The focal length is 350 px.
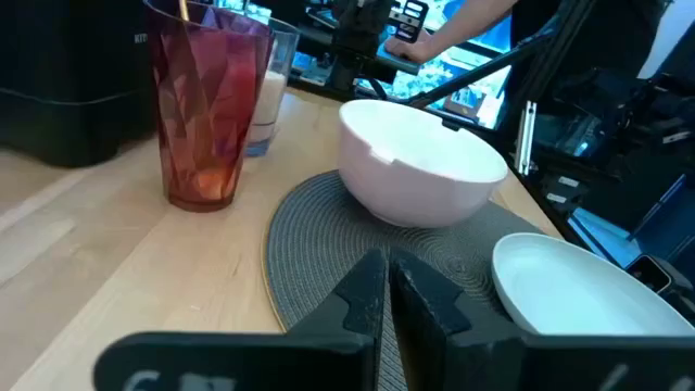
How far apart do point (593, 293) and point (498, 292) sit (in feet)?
0.47

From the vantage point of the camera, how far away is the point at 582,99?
734 millimetres

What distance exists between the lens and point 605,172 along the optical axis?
0.78 metres

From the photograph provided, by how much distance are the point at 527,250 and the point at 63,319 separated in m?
0.41

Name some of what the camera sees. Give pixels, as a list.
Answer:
- bowl (421, 163)

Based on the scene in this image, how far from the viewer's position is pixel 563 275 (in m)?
0.39

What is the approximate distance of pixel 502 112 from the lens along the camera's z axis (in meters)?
0.77

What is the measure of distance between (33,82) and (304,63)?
0.61m

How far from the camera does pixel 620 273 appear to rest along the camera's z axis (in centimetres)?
37.8

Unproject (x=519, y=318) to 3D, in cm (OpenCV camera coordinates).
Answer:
(14.0, 9.9, 29.0)

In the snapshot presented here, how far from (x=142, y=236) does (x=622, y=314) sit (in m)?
0.45

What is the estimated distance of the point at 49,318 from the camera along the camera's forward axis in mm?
203

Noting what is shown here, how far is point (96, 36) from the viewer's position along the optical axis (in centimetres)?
29.2

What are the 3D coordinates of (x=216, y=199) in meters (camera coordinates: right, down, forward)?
(-0.123, 0.000, 0.323)

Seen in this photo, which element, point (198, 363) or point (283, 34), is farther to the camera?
point (283, 34)

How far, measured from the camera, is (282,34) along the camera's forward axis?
0.35 metres

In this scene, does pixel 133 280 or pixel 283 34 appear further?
pixel 283 34

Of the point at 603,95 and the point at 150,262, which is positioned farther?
the point at 603,95
